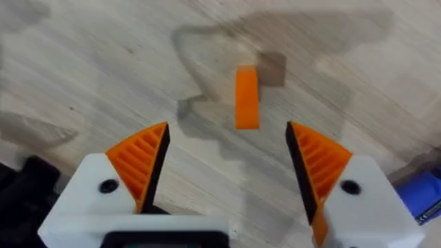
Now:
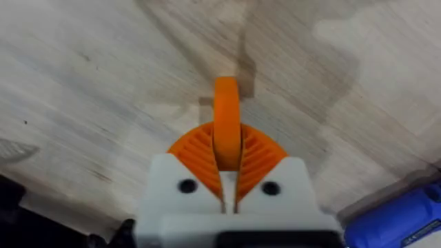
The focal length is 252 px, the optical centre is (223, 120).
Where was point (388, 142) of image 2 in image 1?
[392, 126]
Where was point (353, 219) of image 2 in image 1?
hidden
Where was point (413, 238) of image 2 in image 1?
[424, 217]
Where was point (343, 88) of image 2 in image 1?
[348, 75]
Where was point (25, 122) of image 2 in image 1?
[71, 108]
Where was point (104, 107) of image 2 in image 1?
[140, 94]
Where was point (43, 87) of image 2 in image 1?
[90, 76]
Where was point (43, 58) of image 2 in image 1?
[94, 51]
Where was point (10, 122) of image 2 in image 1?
[58, 109]
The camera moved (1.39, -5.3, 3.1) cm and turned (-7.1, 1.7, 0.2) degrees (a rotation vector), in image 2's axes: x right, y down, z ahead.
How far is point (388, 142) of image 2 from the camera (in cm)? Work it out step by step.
In image 1: (392, 126)
Lens distortion: small
With the camera's turn undone = (392, 126) rotated by (7.1, -1.7, -0.2) degrees = (382, 94)
Disparity in y = 94 − 142 = -48 px
Pixels from centre = 94 − 120 = -26 px
Depth = (focal length × move down − pixels from centre × move ahead) / disparity = (252 × (-5.3) − (-26) × 3.1) / (-48) = (-1335.6 − (-80.6)) / (-48) = -1255 / (-48) = 26.1 cm
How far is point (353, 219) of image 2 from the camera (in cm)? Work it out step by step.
In image 1: hidden, so can't triangulate
Estimated depth ≈ 30.9 cm
